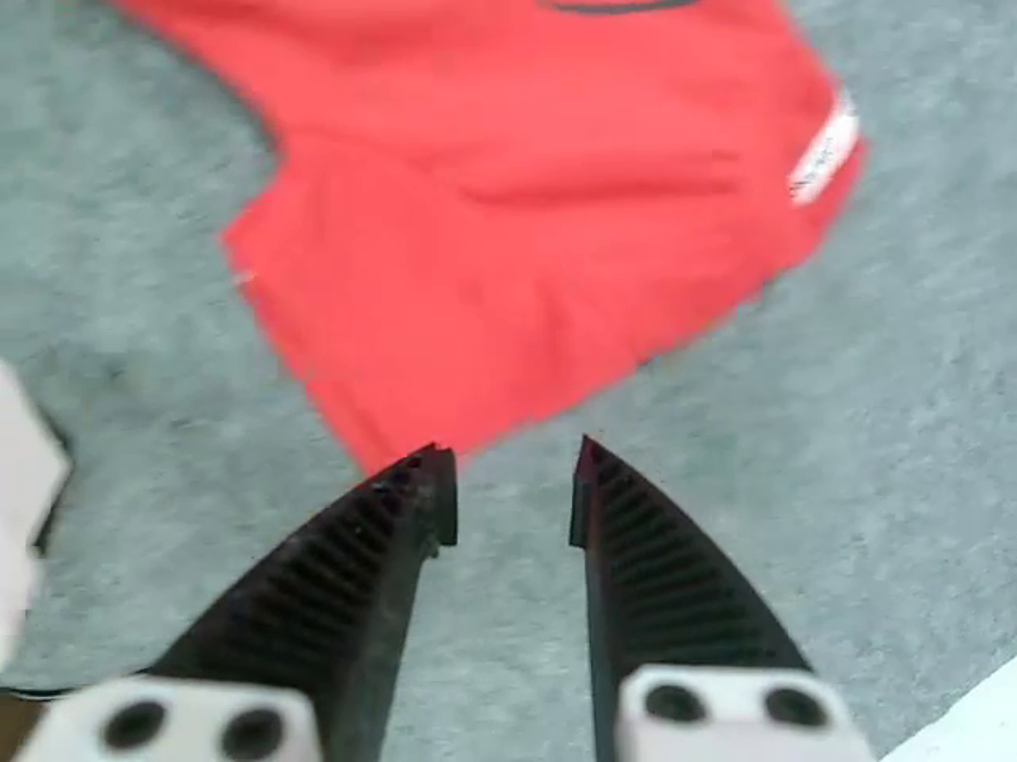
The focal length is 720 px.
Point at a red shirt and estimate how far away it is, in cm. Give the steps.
Position in the image: (525, 194)
Edge pixels: (228, 234), (820, 234)
Apparent size = 820 − 228 = 592 px
Physical size ≈ 21.4 cm
Depth = focal length × physical size / apparent size = 720 × 21.4 / 592 = 26.0 cm
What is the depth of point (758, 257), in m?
0.274
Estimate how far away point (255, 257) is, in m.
0.225
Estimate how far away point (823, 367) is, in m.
0.302
